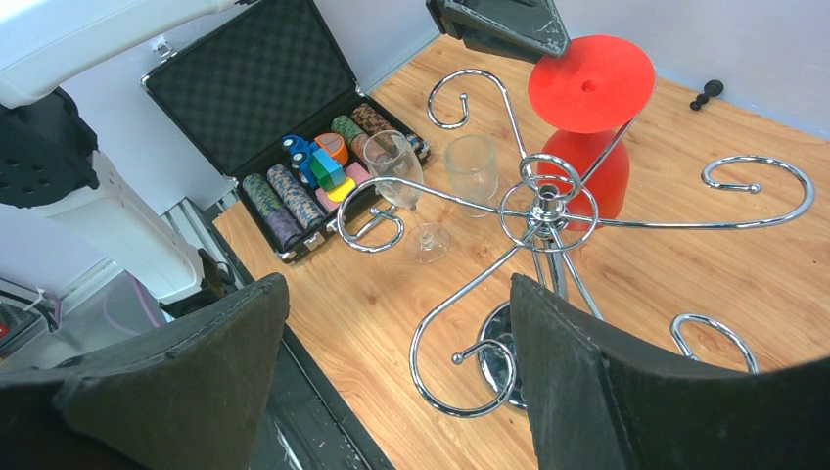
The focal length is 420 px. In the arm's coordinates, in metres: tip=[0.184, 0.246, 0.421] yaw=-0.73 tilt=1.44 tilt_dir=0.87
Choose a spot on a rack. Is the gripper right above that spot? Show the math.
Rack: at (545, 215)
Where the gripper would land: (487, 430)
Gap right in the image: about 0.066 m
Gap up in the image: about 0.074 m
Image right, in the arm's axes = (cos(yaw), sin(yaw)) = (cos(-0.73), sin(-0.73)) = (0.745, -0.667)
Image up, in the arm's axes = (-sin(yaw), cos(yaw)) = (0.667, 0.745)
Move = gap right * image right + gap up * image up = 0.066 * (0.745, -0.667) + 0.074 * (0.667, 0.745) = (0.099, 0.011) m
Target = tip + move = (0.184, 0.246) + (0.099, 0.011) = (0.283, 0.257) m
Length of the move = sqrt(0.099^2 + 0.011^2) = 0.100 m
Lined up (within 0.02 m)? 0.100 >= 0.02, so no
